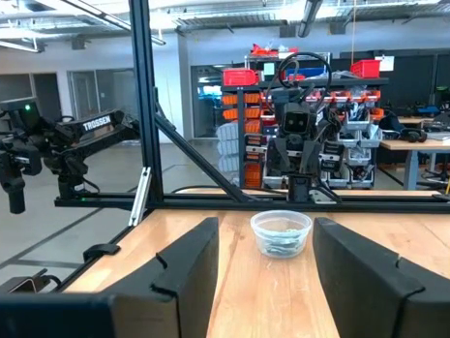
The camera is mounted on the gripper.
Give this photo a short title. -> Robot workshop tabletop
From where this photo was taken, how far away is the object at (264, 237)? Round it. -> I'd say 50 cm.
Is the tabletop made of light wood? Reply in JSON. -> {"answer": "yes"}
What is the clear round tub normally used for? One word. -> Storage
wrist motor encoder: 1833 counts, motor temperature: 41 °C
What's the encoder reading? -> 1833 counts
Let's figure out how wide the object at (264, 237) is. Round it. -> Best guess: 8 cm.
